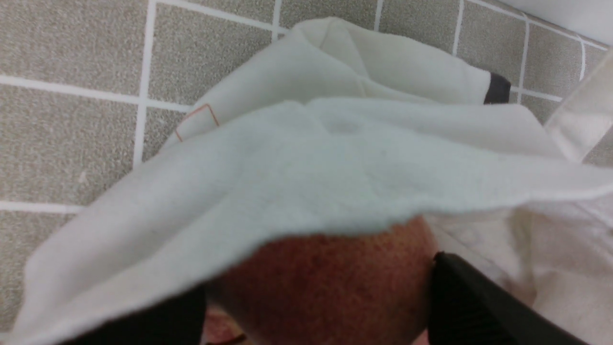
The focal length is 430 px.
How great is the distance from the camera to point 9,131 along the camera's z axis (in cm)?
13.2

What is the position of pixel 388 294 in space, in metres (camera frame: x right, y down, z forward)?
(0.019, 0.027, 0.101)

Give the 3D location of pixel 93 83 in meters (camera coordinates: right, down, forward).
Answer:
(-0.071, -0.031, 0.144)

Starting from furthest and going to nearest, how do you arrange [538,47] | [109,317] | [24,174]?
[538,47], [24,174], [109,317]

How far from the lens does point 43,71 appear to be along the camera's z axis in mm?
138

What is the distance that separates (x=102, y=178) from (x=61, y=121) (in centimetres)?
2.2

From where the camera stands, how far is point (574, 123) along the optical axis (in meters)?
0.192

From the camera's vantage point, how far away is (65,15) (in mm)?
142

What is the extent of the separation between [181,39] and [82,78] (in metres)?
0.037

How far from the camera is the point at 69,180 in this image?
13.9 cm

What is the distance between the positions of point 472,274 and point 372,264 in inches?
0.91

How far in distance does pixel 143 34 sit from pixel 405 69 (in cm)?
10.8

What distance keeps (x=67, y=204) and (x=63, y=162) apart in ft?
0.044

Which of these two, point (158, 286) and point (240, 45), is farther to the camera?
point (240, 45)

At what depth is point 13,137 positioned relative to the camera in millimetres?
133

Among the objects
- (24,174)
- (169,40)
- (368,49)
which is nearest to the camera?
(24,174)

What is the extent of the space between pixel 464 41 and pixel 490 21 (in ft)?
0.081

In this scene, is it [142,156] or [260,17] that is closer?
[142,156]

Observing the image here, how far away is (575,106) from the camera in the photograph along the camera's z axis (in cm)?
18.7

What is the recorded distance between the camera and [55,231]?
0.134 m

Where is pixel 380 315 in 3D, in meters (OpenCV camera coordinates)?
(0.016, 0.032, 0.099)

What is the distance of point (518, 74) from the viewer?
0.792 ft

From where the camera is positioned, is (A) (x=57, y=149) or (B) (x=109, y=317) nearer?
(B) (x=109, y=317)
